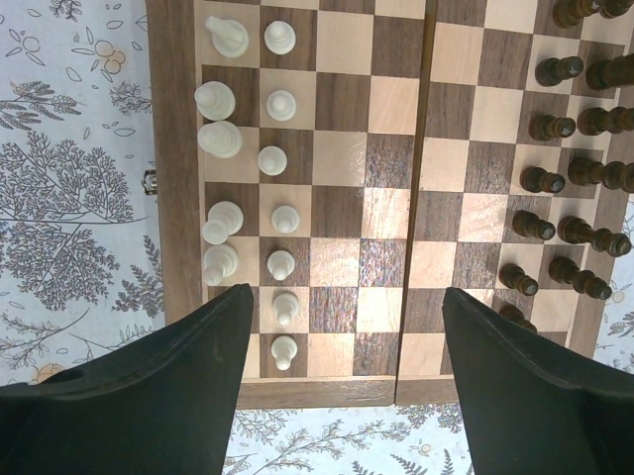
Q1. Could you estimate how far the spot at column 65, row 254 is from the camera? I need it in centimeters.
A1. 27.3 centimeters

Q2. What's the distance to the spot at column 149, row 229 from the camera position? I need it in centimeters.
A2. 27.1 centimeters

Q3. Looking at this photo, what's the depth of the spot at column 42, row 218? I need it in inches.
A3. 10.5 inches

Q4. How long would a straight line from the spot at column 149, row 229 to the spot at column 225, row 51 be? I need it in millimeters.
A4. 117 millimeters

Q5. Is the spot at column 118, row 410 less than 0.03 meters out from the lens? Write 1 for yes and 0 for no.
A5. 0

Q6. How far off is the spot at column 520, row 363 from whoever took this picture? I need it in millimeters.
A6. 78 millimeters

